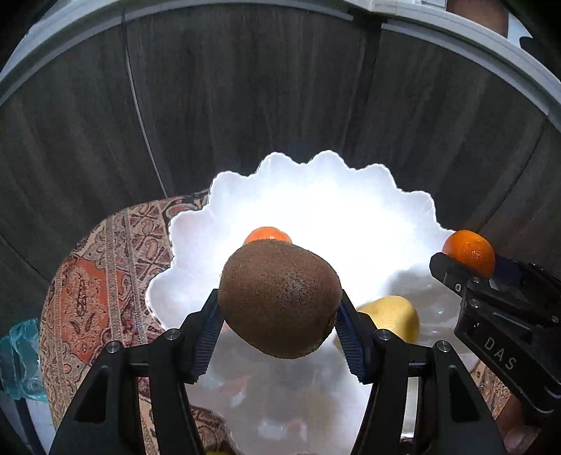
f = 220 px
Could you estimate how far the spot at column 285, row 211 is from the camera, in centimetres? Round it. Around 23 cm
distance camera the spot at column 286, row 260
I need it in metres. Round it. Around 0.09 m
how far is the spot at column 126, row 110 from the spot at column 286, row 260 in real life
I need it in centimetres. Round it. Around 32 cm
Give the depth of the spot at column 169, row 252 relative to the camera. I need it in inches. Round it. Around 9 in
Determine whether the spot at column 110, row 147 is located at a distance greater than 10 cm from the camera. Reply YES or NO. YES
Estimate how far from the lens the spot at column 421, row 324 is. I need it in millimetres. Around 165 mm
